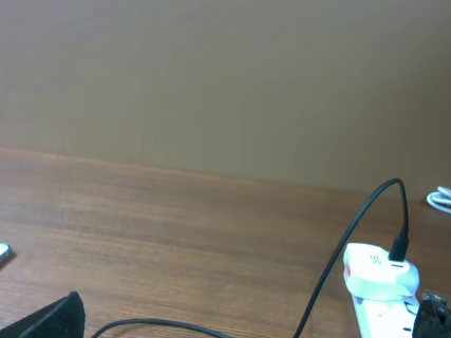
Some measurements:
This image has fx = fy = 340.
Prompt: Euclidean distance, fingertips → the white adapter located at 381,280? (Unit: centimeters) Leave out the unit.
Response: 27.5

